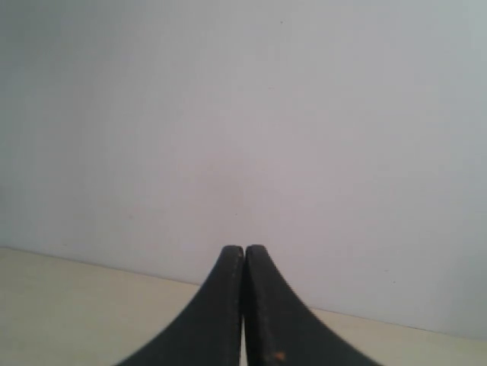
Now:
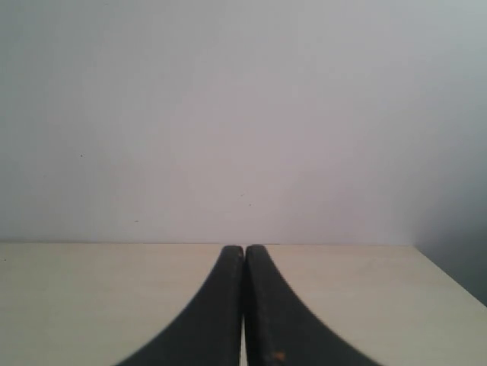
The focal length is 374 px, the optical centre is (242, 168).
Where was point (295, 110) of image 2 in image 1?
[451, 191]
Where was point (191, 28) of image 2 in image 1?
[344, 110]
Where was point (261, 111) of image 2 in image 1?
[411, 189]
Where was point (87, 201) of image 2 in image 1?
hidden
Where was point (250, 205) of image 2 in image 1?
[393, 283]
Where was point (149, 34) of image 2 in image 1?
[305, 115]
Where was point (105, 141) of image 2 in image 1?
[257, 205]
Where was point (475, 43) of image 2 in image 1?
out of view
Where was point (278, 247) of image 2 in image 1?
[423, 333]
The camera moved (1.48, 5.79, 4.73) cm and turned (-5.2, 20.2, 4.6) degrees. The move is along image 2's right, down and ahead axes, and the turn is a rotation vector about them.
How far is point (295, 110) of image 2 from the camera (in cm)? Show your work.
Same point in image 1: (451, 191)
Lens distortion: small
With the camera's turn undone = (451, 191) rotated by (5.2, -20.2, -4.6) degrees = (301, 146)
Disparity in y = 146 - 110 = 36 px
Pixels from centre = 146 - 168 = -22 px
Depth = (focal length * move down - pixels from centre * move ahead) / disparity = (374 * 5.79 - (-22) * 4.73) / 36 = (2165.46 - (-104.06)) / 36 = 2269.52 / 36 = 63.0 cm
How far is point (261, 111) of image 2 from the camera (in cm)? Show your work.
Same point in image 1: (411, 189)
Lens distortion: small
With the camera's turn undone = (411, 189) rotated by (5.2, -20.2, -4.6) degrees = (269, 147)
Disparity in y = 147 - 111 = 36 px
Pixels from centre = 147 - 168 = -21 px
Depth = (focal length * move down - pixels from centre * move ahead) / disparity = (374 * 5.79 - (-21) * 4.73) / 36 = (2165.46 - (-99.33)) / 36 = 2264.79 / 36 = 62.9 cm
